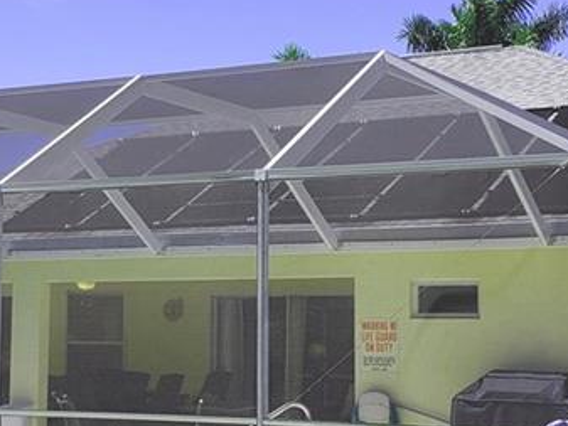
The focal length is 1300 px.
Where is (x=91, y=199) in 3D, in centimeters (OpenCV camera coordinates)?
(-178, -13, 1191)

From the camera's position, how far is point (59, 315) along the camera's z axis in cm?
1221

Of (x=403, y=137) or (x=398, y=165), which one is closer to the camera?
(x=398, y=165)

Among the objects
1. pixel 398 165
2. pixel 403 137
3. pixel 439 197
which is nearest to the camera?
pixel 398 165

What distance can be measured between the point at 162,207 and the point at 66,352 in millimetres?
1784

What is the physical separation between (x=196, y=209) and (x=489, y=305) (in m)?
3.01

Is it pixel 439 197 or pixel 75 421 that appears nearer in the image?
pixel 75 421

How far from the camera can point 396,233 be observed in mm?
12383

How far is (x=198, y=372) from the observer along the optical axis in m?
10.7

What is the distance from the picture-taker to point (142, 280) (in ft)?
38.9

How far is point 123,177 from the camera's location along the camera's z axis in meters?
8.66

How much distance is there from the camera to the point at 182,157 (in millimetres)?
9320

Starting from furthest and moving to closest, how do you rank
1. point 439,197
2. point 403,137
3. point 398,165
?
point 439,197 > point 403,137 > point 398,165

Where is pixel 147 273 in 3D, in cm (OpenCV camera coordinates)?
(-125, 56, 1184)

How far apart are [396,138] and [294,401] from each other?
2.43 meters

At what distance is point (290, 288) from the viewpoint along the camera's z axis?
12123mm

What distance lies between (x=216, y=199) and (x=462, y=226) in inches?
93.8

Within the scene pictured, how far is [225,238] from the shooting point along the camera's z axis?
1184 centimetres

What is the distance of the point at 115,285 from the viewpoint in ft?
39.9

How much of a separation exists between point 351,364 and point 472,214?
1.78 m

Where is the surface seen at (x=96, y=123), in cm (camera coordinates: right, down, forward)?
(-138, -67, 956)

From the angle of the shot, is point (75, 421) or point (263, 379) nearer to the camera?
point (263, 379)

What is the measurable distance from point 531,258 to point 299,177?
216 inches
